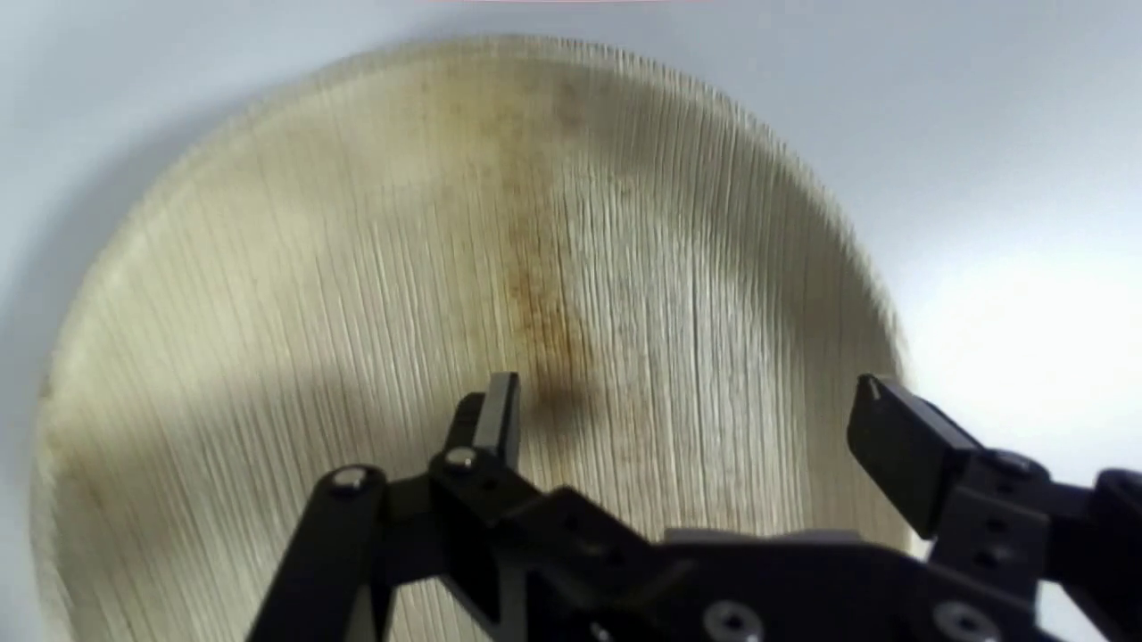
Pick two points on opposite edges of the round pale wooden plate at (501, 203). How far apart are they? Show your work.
Actual span: about 22.0 cm
Edge pixels: (47, 381), (868, 267)
Span in pixels = sqrt((868 - 47)^2 + (381 - 267)^2) = 829 px
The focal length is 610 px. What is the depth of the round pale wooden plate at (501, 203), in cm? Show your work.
Depth = focal length * actual span / span in pixels = 610 * 22.0 / 829 = 16.2 cm
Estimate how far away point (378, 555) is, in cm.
9.9
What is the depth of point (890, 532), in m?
0.181
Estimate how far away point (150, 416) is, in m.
0.161
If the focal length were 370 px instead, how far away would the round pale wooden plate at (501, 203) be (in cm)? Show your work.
Depth = focal length * actual span / span in pixels = 370 * 22.0 / 829 = 9.8 cm
